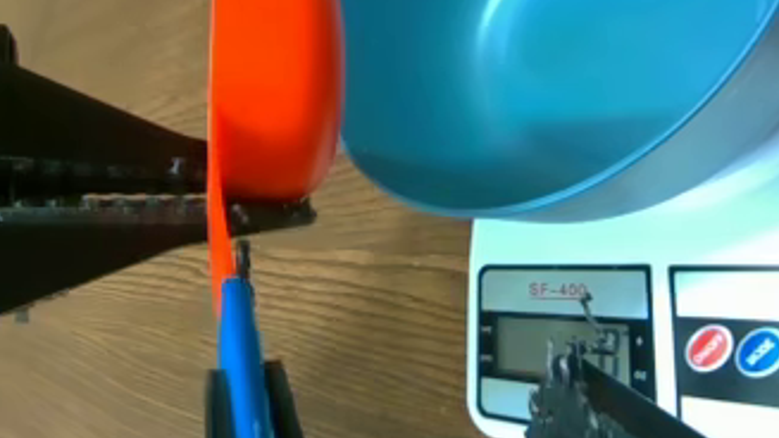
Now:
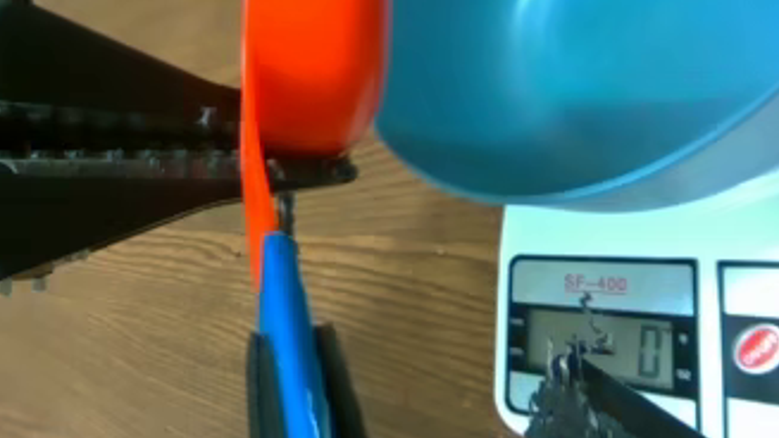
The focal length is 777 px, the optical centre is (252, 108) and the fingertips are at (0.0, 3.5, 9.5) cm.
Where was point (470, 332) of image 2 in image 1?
[444, 340]
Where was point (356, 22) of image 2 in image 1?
[312, 80]
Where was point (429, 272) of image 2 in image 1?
[406, 284]
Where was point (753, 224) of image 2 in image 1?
[700, 230]
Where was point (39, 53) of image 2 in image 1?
[23, 110]
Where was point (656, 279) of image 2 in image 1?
[613, 285]
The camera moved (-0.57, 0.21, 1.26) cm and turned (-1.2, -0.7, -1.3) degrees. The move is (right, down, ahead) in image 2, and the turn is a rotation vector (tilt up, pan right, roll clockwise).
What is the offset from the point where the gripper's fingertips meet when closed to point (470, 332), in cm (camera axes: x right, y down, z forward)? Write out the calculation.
In image 1: (444, 340)
Lens distortion: small
Without the rotation = (444, 340) rotated by (1.2, 0.7, 1.3) degrees = (448, 327)
Disparity in x = 448 - 470 = -22 px
Pixels from centre = 448 - 252 = 196 px
Depth = (focal length · move right - pixels from centre · move ahead) / disparity = (777 · (-0.57) - 196 · 1.26) / (-22) = (-442.89 - 246.96) / (-22) = -689.85 / (-22) = 31.4 cm
Right of the camera = (x - centre x) · depth / focal length = (470 - 252) · 31.4 / 777 = 8.8 cm
Down from the camera = (y - centre y) · depth / focal length = (332 - 108) · 31.4 / 777 = 9.1 cm
Offset = (right, down, depth) - fingertips = (8.8, 9.1, 31.4) - (0.0, 3.5, 9.5) = (8.8, 5.6, 21.9) cm
Between the fingers? no
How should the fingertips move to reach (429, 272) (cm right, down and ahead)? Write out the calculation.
In image 1: (406, 284)
Lens distortion: small
Without the rotation = (406, 284) rotated by (1.2, 0.7, 1.3) degrees = (411, 271)
Disparity in x = 411 - 429 = -18 px
Pixels from centre = 411 - 252 = 159 px
Depth = (focal length · move right - pixels from centre · move ahead) / disparity = (777 · (-0.57) - 159 · 1.26) / (-18) = (-442.89 - 200.34) / (-18) = -643.23 / (-18) = 35.7 cm
Right of the camera = (x - centre x) · depth / focal length = (429 - 252) · 35.7 / 777 = 8.1 cm
Down from the camera = (y - centre y) · depth / focal length = (272 - 108) · 35.7 / 777 = 7.5 cm
Offset = (right, down, depth) - fingertips = (8.1, 7.5, 35.7) - (0.0, 3.5, 9.5) = (8.1, 4.0, 26.2) cm
Between the fingers? no
